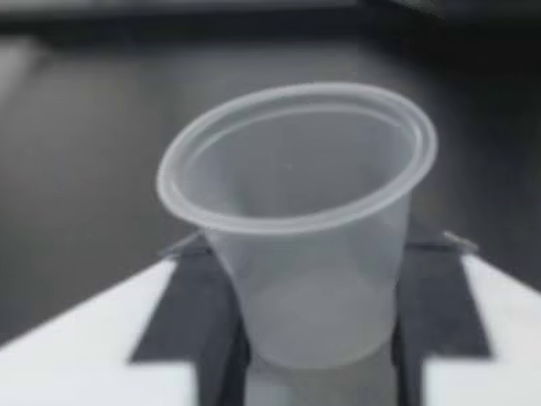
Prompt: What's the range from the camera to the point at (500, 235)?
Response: 37.6 cm

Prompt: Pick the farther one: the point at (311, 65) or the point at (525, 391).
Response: The point at (311, 65)

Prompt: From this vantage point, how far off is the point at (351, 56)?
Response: 54.4 cm

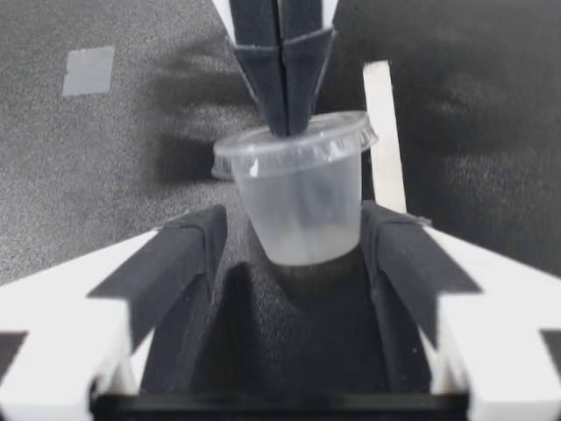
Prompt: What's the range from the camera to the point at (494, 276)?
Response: 7.7 cm

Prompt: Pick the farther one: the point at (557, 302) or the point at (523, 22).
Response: The point at (523, 22)

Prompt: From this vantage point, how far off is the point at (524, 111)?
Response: 17.9 cm

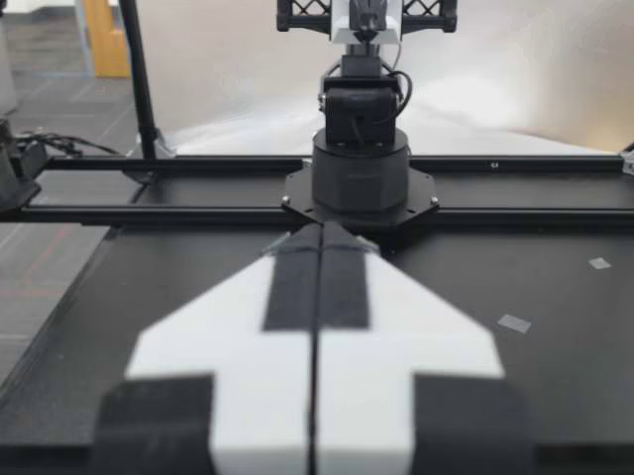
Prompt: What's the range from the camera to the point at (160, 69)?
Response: 101.1 cm

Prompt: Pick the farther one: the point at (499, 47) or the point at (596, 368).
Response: The point at (499, 47)

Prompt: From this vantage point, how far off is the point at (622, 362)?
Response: 55.8 cm

